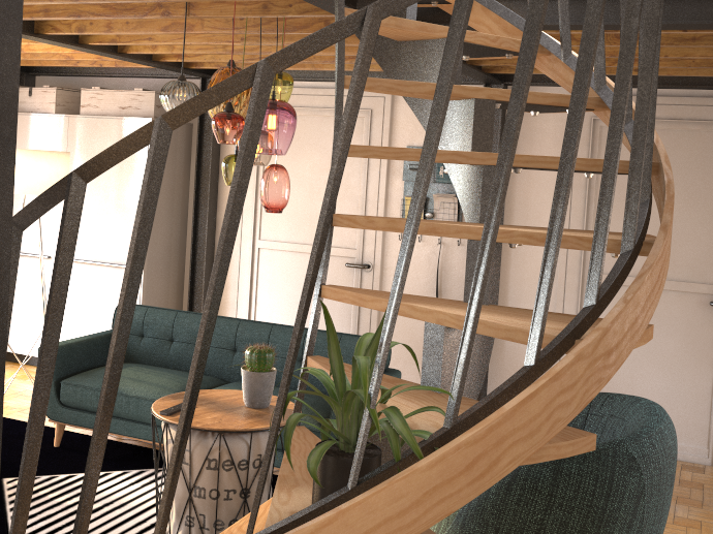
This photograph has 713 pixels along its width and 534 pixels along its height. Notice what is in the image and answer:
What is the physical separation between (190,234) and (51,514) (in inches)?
126

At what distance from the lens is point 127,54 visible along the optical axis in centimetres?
592

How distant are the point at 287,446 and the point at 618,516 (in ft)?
4.49

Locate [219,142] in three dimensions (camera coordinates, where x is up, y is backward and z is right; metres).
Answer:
(0.55, -3.99, -0.60)

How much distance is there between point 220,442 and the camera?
12.6ft

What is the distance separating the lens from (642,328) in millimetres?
2360

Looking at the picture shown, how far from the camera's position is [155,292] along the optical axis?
691 cm

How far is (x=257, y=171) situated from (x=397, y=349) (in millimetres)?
1705

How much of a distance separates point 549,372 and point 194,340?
3.73 metres

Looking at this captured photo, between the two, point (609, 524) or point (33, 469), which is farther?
point (609, 524)

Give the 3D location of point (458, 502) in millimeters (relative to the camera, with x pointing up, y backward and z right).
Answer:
(-505, -2023, 218)

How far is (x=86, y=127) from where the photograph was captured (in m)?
6.82

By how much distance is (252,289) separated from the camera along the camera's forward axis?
703cm

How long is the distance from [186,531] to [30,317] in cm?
375

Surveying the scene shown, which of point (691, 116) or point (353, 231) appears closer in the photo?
point (691, 116)

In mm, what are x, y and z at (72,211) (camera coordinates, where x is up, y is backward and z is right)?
(126, -2054, -644)

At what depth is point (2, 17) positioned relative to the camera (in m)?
1.84

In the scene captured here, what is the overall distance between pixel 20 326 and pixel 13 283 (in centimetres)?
532

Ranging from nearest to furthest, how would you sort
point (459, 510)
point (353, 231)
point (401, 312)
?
point (401, 312) → point (459, 510) → point (353, 231)

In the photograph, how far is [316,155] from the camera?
6759 mm

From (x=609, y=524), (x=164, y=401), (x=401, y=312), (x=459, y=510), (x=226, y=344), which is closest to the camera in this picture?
(x=401, y=312)

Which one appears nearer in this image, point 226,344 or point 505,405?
point 505,405

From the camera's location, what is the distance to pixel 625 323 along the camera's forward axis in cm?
227
